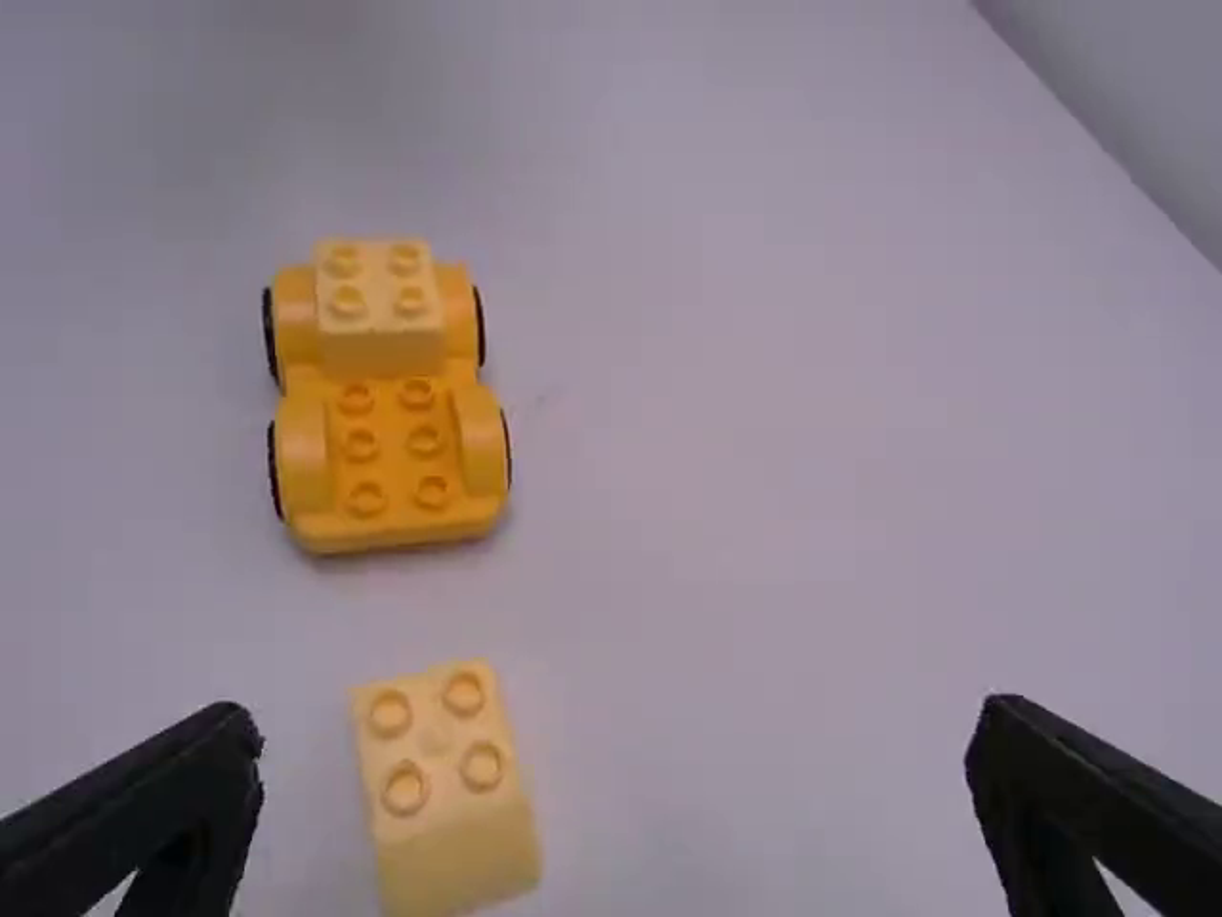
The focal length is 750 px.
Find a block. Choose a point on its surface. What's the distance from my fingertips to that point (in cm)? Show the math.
Where the fingertips would meet: at (618, 742), depth ≈ 9.5 cm
Block: at (451, 820), depth ≈ 15.1 cm
Ahead = object depth - fingertip depth = 15.1 - 9.5 = 5.6 cm
Right of the fingertips ≈ -3.4 cm
Down from the fingertips ≈ 3.7 cm
Total distance = √(ahead² + right² + down²) = √(5.6² + (-3.4)² + 3.7²) = 7.5 cm
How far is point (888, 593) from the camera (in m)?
0.231
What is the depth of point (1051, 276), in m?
0.354
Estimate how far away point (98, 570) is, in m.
0.184
